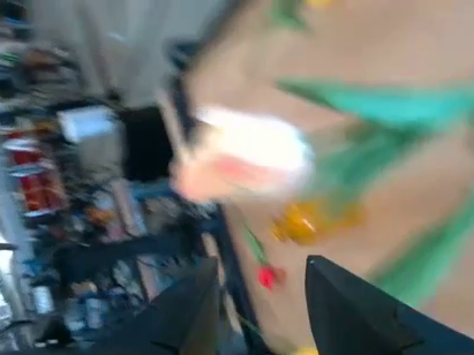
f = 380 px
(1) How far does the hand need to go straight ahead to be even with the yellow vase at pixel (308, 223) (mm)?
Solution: 371 millimeters.
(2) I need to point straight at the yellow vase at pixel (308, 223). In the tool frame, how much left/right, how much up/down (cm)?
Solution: 9.3 centimeters to the right, then 14.5 centimeters down.
